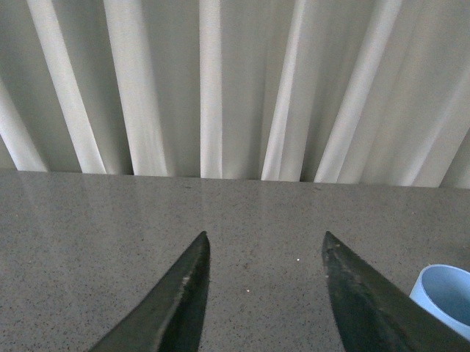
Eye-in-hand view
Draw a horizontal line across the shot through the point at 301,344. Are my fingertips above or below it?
The fingertips appear above the point at 301,344 in the shot.
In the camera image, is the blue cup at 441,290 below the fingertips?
Yes.
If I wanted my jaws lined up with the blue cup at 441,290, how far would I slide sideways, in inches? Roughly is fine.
9 inches to the right or so.
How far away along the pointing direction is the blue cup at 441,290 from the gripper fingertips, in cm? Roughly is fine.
14 centimetres along the approach axis.
